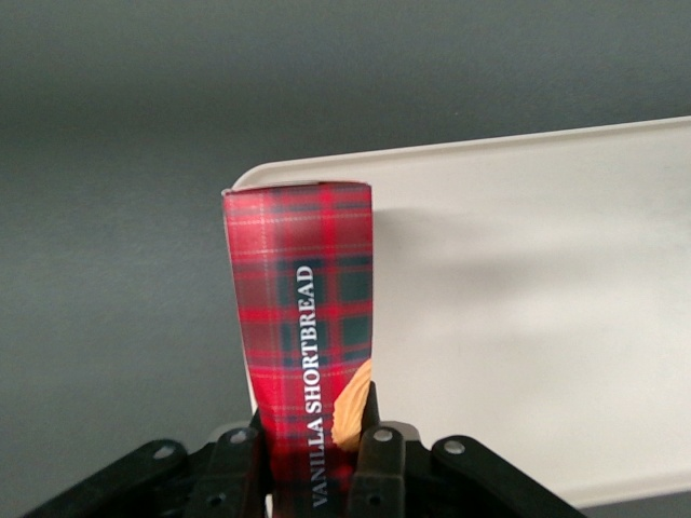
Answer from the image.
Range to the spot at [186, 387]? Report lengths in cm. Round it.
29 centimetres.
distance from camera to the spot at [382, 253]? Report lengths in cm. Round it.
29 centimetres.
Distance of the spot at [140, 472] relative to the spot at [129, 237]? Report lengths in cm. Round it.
21 centimetres.
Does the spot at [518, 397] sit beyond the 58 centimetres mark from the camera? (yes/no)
No.
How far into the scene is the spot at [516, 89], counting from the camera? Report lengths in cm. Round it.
29 centimetres.
